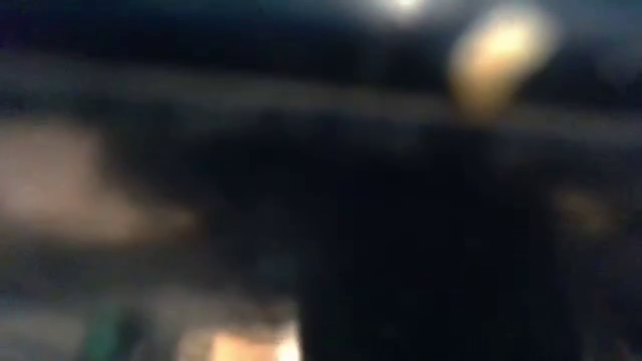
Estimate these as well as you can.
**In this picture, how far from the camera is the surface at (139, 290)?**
Approximately 3.6 centimetres.

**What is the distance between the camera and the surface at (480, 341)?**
Approximately 4.1 centimetres.

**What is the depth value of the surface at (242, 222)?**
Approximately 3.8 centimetres.

